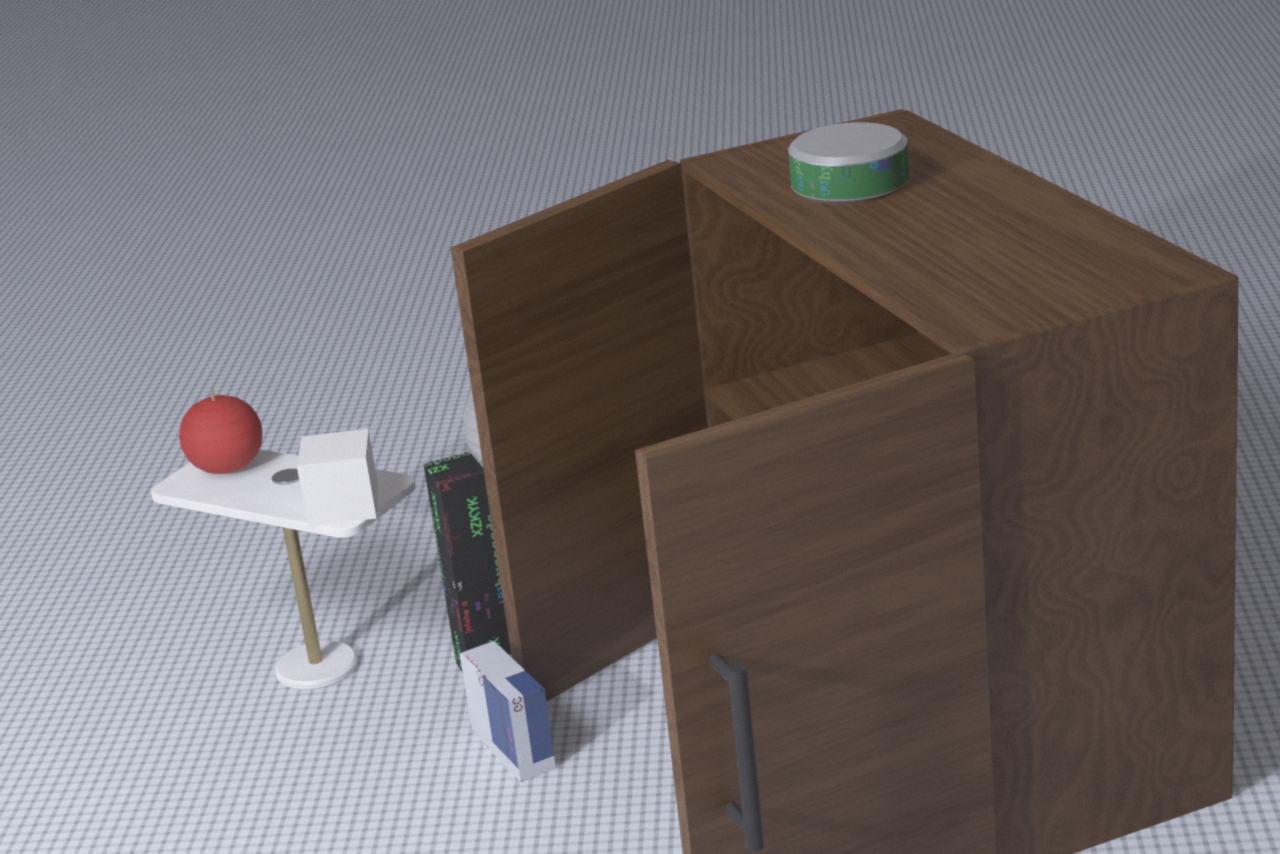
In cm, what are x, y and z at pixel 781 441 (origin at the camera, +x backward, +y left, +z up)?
(-126.3, -8.1, -0.8)

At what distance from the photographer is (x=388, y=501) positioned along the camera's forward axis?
170.1 cm

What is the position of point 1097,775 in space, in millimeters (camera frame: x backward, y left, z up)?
(-1475, -305, -233)

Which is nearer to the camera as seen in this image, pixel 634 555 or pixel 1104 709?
pixel 1104 709

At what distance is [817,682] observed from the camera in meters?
1.336

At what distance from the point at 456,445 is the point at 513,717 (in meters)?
0.607

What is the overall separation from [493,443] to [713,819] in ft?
1.297

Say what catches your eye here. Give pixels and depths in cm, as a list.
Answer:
- can (849, 163): 154.6 cm

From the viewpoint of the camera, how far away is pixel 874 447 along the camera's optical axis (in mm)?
1293

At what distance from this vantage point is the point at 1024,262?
4.689 ft

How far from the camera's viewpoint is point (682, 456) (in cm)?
123.7

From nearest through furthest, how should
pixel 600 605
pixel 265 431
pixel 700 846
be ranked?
pixel 700 846 < pixel 600 605 < pixel 265 431

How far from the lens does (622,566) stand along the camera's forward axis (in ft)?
5.753

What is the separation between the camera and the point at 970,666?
1386mm

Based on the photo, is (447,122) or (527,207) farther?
(447,122)

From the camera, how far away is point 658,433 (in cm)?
174.4

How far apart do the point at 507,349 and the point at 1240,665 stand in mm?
606

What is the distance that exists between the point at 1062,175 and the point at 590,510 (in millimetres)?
1197
